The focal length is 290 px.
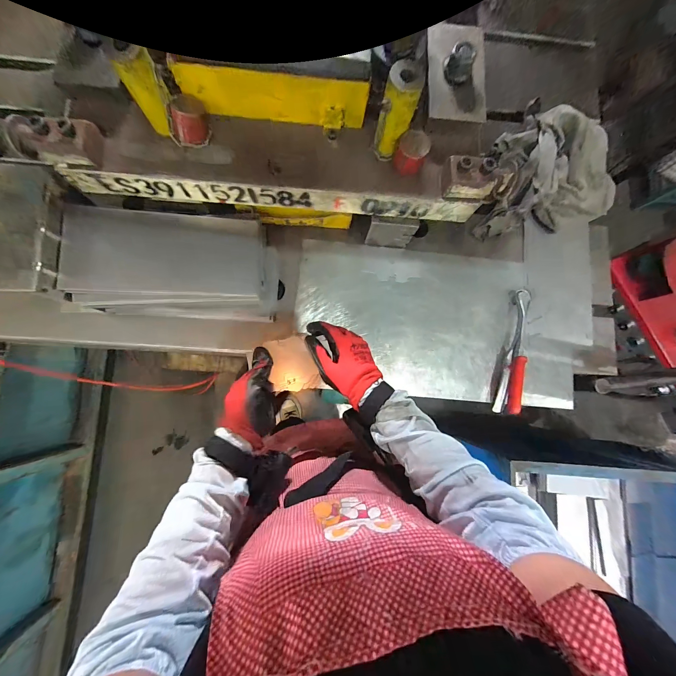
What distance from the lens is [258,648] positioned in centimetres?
15.0

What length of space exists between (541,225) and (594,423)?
1.62 meters

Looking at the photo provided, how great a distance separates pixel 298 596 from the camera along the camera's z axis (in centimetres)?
16.6

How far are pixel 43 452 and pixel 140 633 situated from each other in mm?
1247

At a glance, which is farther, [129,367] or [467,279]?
[129,367]

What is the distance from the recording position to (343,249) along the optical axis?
0.53m

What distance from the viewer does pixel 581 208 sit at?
54.5 cm

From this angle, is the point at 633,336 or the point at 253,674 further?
the point at 633,336

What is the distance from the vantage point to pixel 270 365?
0.43 m

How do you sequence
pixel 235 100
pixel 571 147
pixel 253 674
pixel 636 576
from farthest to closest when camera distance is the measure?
pixel 636 576
pixel 571 147
pixel 235 100
pixel 253 674

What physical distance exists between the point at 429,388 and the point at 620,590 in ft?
4.58

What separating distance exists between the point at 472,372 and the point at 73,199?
69.9 cm

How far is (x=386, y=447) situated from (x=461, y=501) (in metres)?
0.10

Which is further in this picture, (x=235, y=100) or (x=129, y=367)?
(x=129, y=367)

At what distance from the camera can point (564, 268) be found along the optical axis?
53.7 centimetres

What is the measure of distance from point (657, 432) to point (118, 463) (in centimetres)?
221.5

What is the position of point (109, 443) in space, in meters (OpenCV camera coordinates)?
(-1.068, 0.494, 1.371)

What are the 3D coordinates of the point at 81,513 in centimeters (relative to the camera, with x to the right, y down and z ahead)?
(-109.1, 74.7, 124.6)

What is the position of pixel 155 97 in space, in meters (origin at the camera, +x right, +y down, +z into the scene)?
(-0.214, -0.282, 0.344)

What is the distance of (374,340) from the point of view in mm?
514

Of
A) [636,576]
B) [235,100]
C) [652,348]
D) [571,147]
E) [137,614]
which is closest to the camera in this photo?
[137,614]

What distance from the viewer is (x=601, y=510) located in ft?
3.67

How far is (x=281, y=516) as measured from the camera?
29.6 cm
